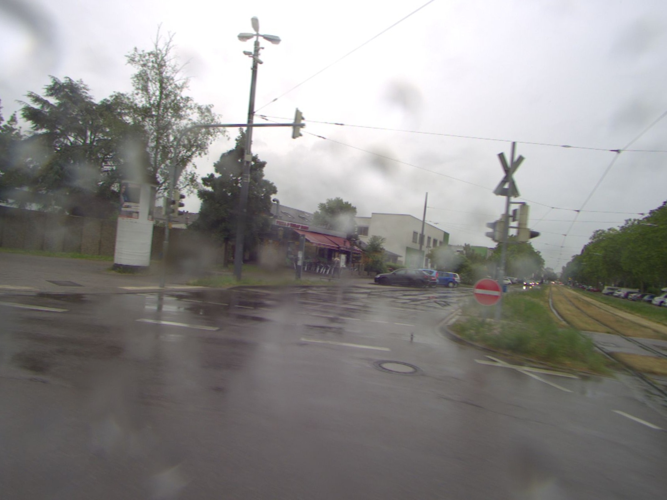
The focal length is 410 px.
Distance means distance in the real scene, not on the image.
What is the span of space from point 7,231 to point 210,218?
11.8m

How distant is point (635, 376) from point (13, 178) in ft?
92.0

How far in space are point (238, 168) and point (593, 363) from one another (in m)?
23.8

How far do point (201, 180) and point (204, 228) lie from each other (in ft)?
10.7

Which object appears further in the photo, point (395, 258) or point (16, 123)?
point (395, 258)

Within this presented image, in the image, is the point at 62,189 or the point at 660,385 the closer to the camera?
the point at 660,385

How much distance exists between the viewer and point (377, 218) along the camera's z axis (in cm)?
6756

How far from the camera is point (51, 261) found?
18218mm

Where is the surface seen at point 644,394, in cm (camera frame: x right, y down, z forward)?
(466, 209, 631)

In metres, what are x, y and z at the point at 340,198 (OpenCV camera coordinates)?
(0.72, -5.24, 43.87)

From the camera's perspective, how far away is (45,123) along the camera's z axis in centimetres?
4377

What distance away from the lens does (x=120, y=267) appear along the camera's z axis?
56.2 feet

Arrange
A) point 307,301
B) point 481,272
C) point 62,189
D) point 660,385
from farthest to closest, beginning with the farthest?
1. point 481,272
2. point 62,189
3. point 307,301
4. point 660,385

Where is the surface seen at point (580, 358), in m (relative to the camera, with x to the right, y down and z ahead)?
(4.85, 2.07, 8.27)

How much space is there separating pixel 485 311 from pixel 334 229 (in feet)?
104

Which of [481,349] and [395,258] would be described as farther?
[395,258]

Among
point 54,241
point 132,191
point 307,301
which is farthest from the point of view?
point 54,241

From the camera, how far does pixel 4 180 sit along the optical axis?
21.0m

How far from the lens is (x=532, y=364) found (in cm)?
753

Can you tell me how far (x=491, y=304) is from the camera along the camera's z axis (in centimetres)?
941

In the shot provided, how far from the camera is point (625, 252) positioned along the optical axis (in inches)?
3211

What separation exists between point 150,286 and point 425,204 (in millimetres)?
45378

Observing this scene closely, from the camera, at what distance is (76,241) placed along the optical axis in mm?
25579
